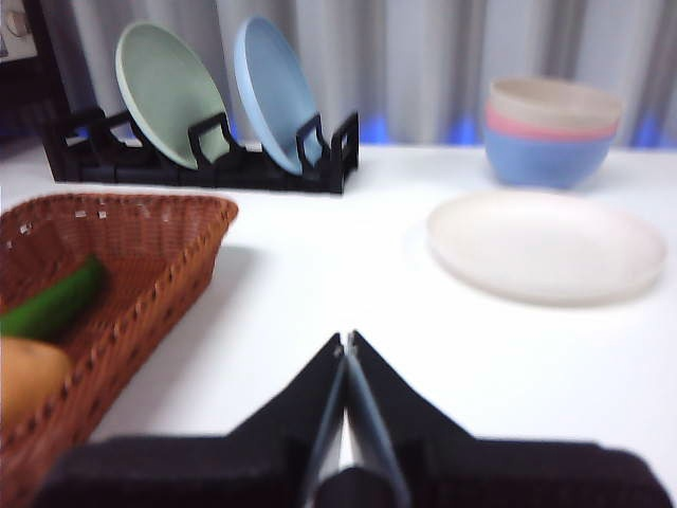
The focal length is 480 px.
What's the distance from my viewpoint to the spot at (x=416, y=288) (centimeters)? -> Maybe 40 cm.
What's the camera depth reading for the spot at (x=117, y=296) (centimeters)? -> Around 37 cm.
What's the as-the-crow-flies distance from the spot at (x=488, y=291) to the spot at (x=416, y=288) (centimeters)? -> I get 6 cm.
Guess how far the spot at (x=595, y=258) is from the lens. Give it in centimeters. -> It's roughly 42 cm from the lens.
